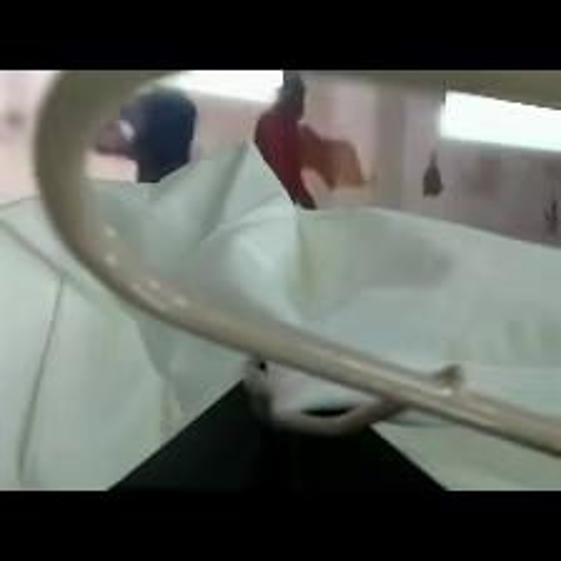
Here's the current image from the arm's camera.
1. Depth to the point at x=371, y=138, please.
18in
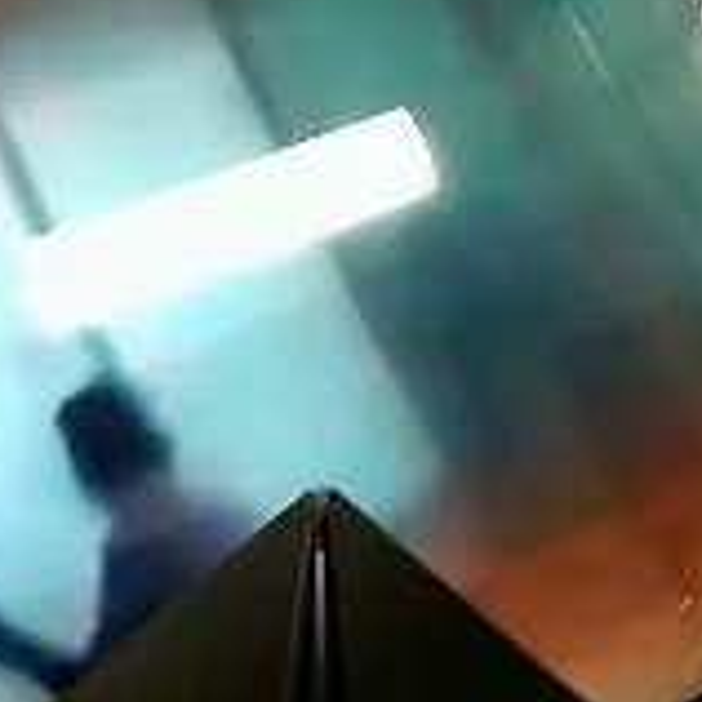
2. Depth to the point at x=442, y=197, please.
23in
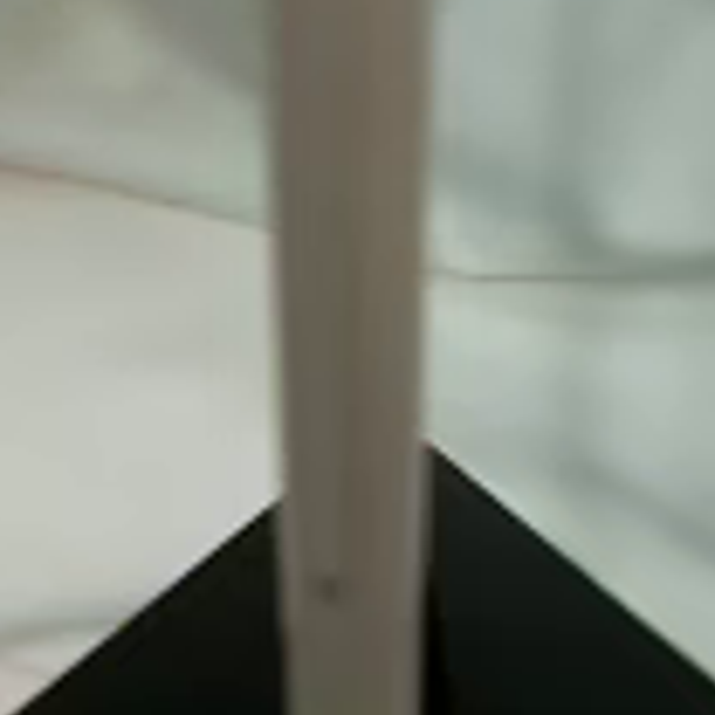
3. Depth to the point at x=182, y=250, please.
12in
